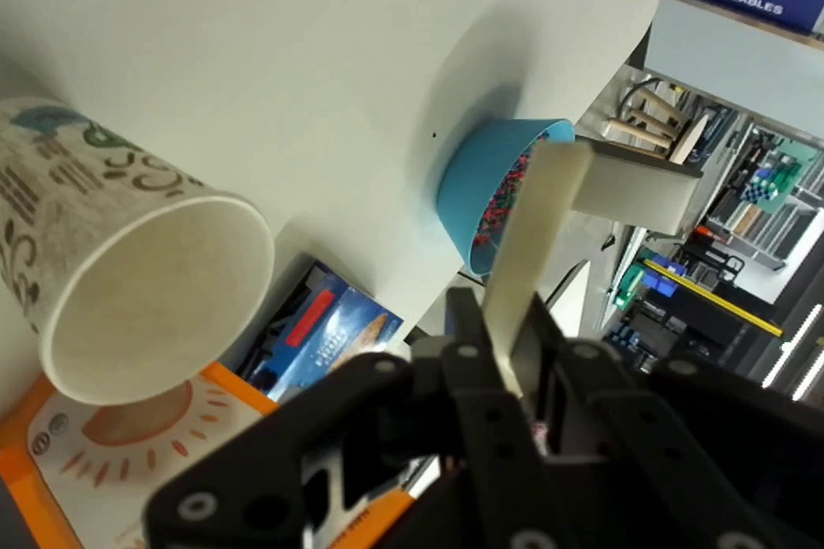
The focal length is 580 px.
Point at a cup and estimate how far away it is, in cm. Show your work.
Location: (131, 250)
Endpoints: (58, 102), (194, 375)
Span in the image = √((194 − 58)² + (375 − 102)²) = 305 px
Real span ≈ 12.5 cm
Depth = focal length × real span ÷ span in the image = 580 × 12.5 ÷ 305 = 23.8 cm
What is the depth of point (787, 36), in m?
2.777
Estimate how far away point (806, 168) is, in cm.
474.9
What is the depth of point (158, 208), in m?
0.178
